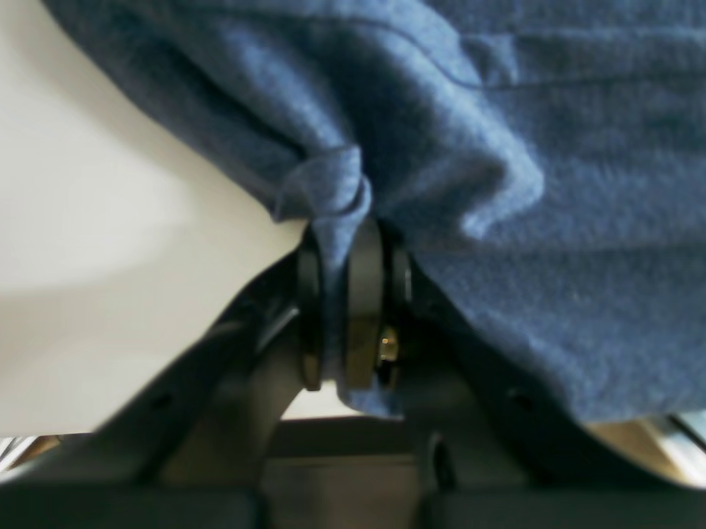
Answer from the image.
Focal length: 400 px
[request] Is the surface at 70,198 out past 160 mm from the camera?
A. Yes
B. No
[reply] B
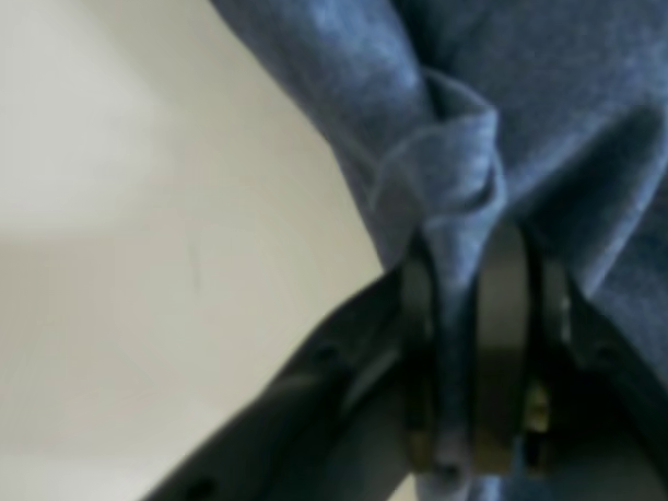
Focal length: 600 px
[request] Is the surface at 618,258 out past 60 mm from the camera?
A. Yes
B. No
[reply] A
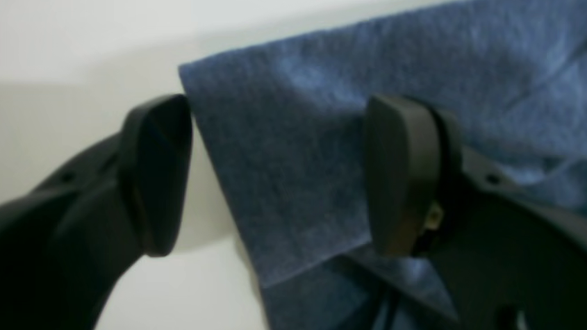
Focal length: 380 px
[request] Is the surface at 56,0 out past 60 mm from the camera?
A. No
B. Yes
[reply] B
